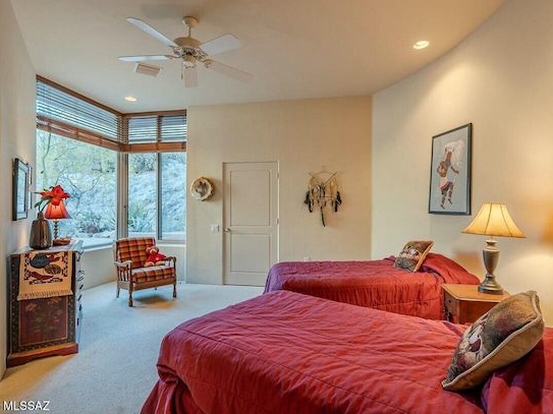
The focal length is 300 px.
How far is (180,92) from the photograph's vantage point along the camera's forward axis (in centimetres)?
458

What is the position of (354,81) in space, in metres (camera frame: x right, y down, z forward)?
(1.08, -1.71, 4.07)

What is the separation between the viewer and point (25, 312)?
266 centimetres

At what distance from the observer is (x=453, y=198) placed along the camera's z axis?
3012mm

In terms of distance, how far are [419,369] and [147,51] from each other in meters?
3.74

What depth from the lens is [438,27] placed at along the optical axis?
9.00 feet

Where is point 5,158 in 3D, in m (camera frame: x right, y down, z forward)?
(-2.17, -0.39, 2.51)

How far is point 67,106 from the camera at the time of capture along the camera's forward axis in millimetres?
4539

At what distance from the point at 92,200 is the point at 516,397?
5687 mm

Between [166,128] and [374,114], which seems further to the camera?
[166,128]

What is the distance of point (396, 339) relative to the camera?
148cm

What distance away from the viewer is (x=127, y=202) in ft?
18.4

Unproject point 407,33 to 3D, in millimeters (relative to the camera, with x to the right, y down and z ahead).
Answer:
(1261, -1666, 2835)

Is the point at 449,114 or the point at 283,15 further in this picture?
the point at 449,114

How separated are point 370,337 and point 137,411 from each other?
5.38 ft

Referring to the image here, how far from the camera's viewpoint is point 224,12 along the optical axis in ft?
8.59

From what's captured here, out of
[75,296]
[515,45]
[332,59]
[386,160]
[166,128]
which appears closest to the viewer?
[515,45]

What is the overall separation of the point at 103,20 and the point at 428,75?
11.2ft

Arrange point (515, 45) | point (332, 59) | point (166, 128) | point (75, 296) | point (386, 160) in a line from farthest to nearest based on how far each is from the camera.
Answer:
point (166, 128) → point (386, 160) → point (332, 59) → point (75, 296) → point (515, 45)

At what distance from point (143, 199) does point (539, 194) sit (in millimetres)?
5577

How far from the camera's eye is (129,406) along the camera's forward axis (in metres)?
2.08

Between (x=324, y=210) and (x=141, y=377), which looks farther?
(x=324, y=210)

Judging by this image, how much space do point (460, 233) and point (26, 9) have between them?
442 centimetres
